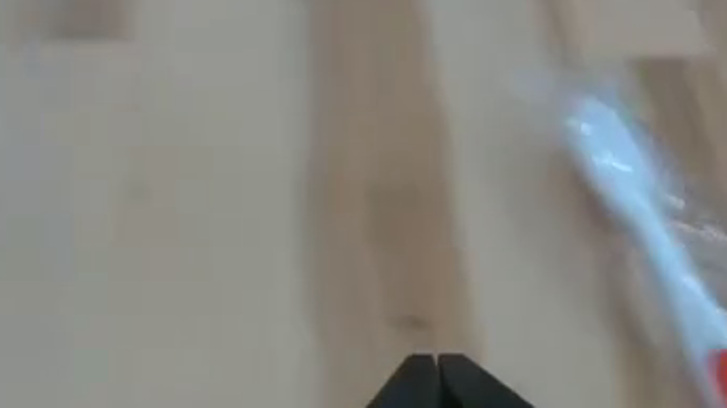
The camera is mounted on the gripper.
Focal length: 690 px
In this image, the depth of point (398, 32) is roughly 0.203 meters.
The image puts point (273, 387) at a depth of 0.155 meters.
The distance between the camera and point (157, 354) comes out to 0.157 meters.
